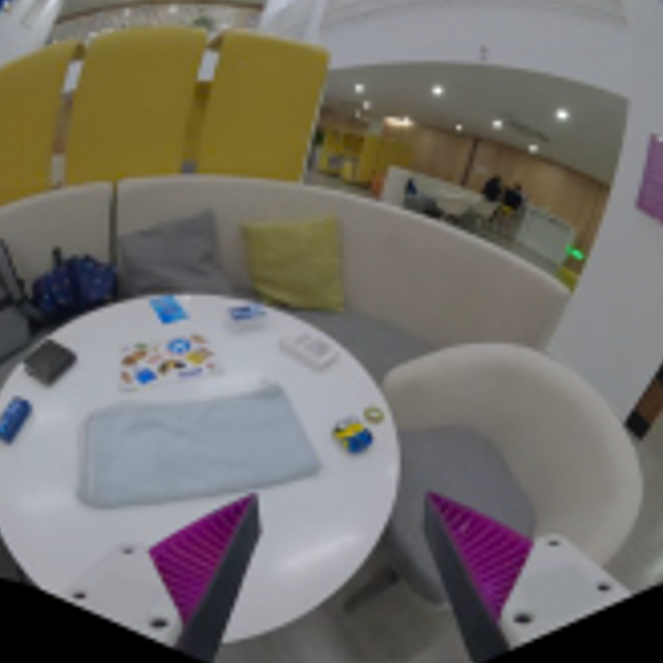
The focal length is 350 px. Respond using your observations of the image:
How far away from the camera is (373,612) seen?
864mm

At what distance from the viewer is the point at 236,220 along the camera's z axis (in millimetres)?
1442

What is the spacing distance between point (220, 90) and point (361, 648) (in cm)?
219.0

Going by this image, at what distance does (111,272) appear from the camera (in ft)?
3.880

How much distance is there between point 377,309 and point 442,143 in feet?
27.500

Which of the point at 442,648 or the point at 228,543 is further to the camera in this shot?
the point at 442,648

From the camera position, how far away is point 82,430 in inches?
18.41

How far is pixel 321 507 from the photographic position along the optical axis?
0.470 metres

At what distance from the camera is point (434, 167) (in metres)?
8.284

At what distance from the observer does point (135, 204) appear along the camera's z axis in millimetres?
1242

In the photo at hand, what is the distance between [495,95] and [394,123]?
4935mm

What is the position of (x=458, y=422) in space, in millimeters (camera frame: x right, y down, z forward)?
(372, 260, 963)

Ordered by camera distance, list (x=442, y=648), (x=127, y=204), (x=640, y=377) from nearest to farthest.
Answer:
(x=442, y=648) → (x=127, y=204) → (x=640, y=377)

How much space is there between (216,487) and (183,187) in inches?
50.27

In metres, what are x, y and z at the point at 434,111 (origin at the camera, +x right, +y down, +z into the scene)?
(1.970, -4.449, 5.803)

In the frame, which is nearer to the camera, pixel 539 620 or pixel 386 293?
pixel 539 620

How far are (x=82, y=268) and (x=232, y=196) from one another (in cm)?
69.1

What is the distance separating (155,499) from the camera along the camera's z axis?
1.340ft

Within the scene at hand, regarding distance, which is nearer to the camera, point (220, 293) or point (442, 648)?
point (442, 648)

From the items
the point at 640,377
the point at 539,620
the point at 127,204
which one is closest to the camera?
the point at 539,620

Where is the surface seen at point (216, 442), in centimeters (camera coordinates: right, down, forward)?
(-18.3, 17.1, 51.7)

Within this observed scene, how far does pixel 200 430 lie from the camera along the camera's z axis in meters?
0.531

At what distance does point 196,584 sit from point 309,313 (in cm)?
140.9
